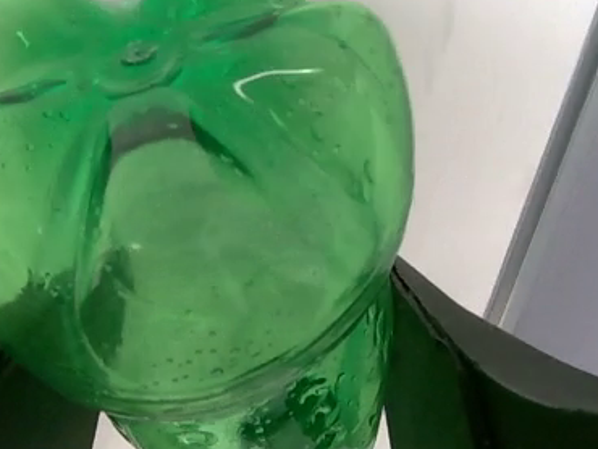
Depth comparison of the surface at [13, 391] and the surface at [404, 283]: the farther is the surface at [404, 283].
Of the two, the surface at [307, 341] and the surface at [560, 152], the one nearest the camera is the surface at [307, 341].
The surface at [427, 128] appears at a camera distance of 23.6cm.
Looking through the camera, the surface at [477, 142] is about 24.6cm away.
The range from the camera to the surface at [453, 94] is 23.0cm.
